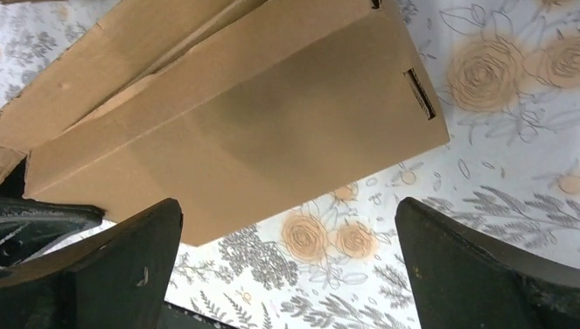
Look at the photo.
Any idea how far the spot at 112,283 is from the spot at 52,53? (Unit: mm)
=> I get 407 millimetres.
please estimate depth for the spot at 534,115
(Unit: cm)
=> I'd say 21.1 centimetres.
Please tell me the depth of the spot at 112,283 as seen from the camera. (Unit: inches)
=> It's about 3.6 inches away.
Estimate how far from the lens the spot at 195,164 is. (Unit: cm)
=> Around 19.0 centimetres.
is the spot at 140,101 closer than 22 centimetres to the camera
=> Yes
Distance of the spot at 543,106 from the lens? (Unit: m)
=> It's about 0.207 metres away.
